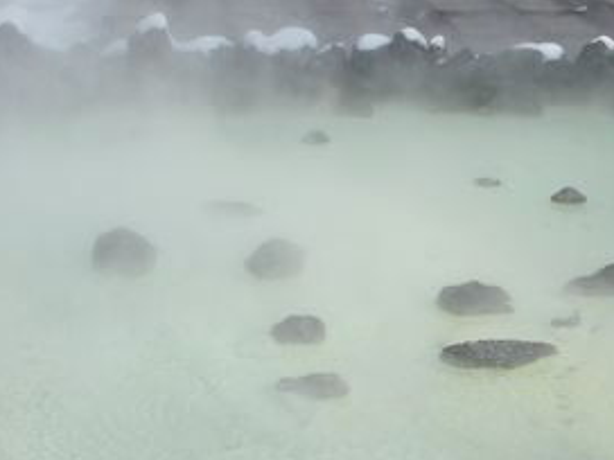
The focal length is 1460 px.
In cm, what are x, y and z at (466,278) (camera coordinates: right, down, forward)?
(71, 22, 647)

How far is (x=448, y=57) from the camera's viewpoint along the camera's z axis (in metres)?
10.5

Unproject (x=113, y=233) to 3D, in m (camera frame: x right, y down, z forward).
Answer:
(-0.87, 0.02, 6.69)

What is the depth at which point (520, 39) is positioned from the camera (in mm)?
11837

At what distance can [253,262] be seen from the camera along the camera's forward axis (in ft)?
21.4

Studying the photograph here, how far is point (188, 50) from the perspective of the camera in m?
10.4

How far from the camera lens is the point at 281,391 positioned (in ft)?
17.3

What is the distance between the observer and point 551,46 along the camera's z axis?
1054 cm

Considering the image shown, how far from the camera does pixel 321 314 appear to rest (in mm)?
6034

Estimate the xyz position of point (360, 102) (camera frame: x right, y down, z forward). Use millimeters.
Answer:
(373, -890, 10227)

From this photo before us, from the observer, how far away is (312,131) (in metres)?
9.33

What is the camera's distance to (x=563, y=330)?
580 centimetres
